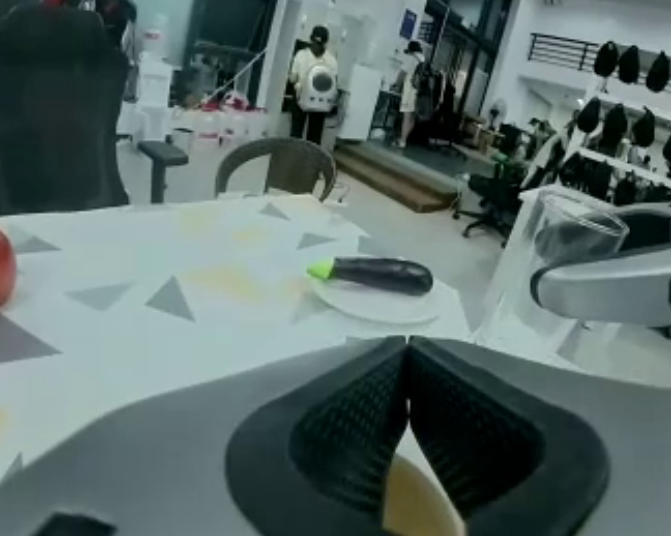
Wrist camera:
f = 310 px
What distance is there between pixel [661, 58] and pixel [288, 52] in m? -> 3.38m.
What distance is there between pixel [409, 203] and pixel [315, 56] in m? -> 1.75m.
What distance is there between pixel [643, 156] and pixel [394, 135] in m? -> 3.31m.
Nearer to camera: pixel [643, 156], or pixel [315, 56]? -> Pixel [643, 156].
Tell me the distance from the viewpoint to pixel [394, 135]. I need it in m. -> 4.16m.
